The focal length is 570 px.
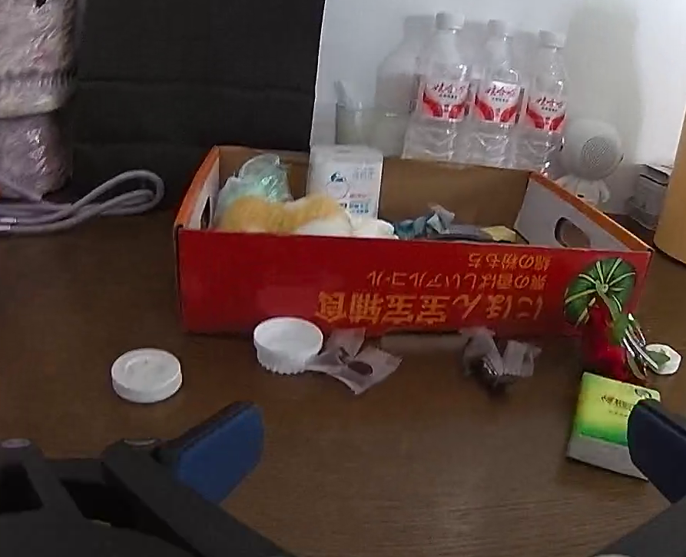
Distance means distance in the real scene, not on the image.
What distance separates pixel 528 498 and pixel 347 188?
0.321 m

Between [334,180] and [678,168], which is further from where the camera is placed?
[678,168]

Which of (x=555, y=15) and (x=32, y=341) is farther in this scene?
(x=555, y=15)

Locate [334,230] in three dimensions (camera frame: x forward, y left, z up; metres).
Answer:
(0.408, 0.006, 0.034)

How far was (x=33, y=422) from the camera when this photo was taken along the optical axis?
0.857 ft

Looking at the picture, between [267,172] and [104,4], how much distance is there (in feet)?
0.820

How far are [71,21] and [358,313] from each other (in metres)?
0.455

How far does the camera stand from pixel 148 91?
20.81 inches

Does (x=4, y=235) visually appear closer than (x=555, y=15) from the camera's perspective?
Yes

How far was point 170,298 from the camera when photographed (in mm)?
397

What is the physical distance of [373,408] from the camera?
0.304m

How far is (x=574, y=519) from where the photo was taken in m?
0.231

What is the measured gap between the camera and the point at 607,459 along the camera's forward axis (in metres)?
0.259

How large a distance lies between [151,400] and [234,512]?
8.8cm

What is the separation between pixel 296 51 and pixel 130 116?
0.178 meters

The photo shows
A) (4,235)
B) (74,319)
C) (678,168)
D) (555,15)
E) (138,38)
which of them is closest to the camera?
(74,319)

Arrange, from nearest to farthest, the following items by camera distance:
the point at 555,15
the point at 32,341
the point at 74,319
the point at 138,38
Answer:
1. the point at 32,341
2. the point at 74,319
3. the point at 138,38
4. the point at 555,15

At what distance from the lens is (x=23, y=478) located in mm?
83

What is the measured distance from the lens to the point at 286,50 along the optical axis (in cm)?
51.9

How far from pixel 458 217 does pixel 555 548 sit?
1.330 feet

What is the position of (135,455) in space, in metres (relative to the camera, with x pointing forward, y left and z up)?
(0.092, 0.037, -0.030)

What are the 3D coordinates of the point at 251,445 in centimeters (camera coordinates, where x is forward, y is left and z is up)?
(12.9, 2.2, -3.8)

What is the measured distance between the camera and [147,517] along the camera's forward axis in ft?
0.255
